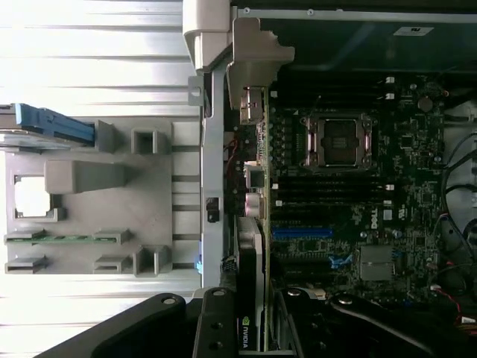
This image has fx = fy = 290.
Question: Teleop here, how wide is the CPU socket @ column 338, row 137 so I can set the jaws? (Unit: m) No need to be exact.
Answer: Just about 0.08 metres.

